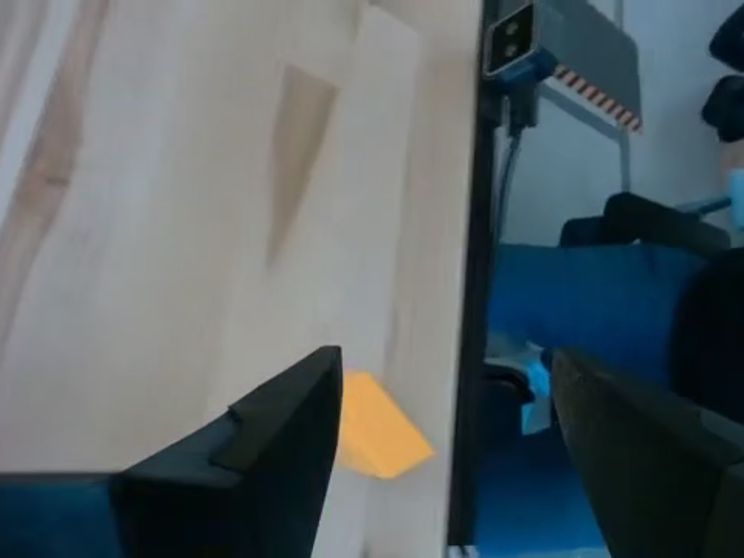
Prompt: The orange block seen at 374,430: lateral and vertical shift needed to align the TCP?
[a] 0.028 m right, then 0.095 m up
[b] 0.028 m left, then 0.095 m up
[c] 0.028 m right, then 0.095 m down
[d] 0.028 m left, then 0.095 m down
Response: [d]

Prompt: Tell me how much farther the gripper must advance to line up with the orange block seen at 374,430.
[a] 0.109 m
[b] 0.203 m
Response: [a]

